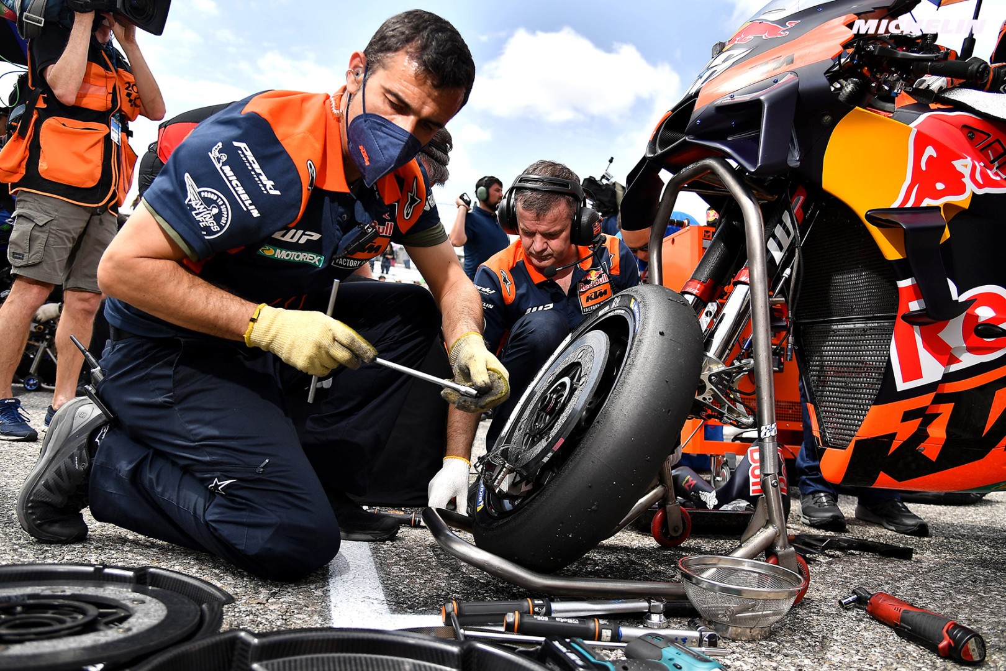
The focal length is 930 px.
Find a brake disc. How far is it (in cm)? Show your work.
Pixel: (549, 415)
Endpoints: (497, 492), (603, 333)
Size in pixels = √((603 − 497)² + (492 − 333)²) = 191 px
True size ≈ 32.0 cm
Depth = focal length × true size / size in pixels = 930 × 32.0 / 191 = 155.8 cm
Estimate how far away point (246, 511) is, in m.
1.56
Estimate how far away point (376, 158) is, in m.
1.64
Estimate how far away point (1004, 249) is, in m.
1.53
